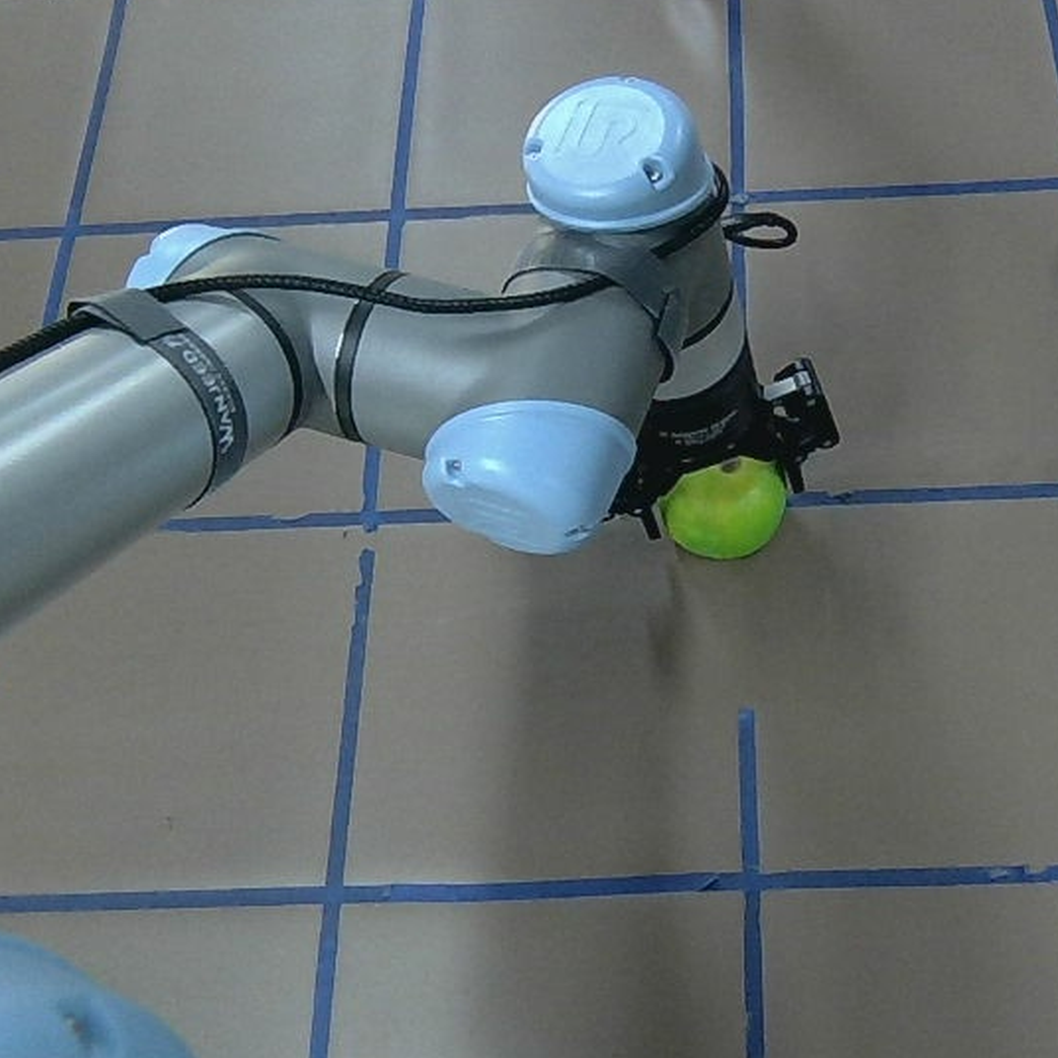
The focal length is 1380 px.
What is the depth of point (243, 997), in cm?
77.4
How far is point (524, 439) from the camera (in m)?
0.530
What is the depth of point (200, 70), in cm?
105.8
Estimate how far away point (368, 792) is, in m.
0.821
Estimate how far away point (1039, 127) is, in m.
0.992
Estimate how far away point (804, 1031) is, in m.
0.749
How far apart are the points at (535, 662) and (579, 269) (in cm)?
34.6
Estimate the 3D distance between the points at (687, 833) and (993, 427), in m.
0.328
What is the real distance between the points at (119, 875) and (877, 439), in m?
0.530
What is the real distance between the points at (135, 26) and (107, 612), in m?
0.502
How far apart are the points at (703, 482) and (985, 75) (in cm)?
41.9
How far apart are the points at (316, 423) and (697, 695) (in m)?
0.331
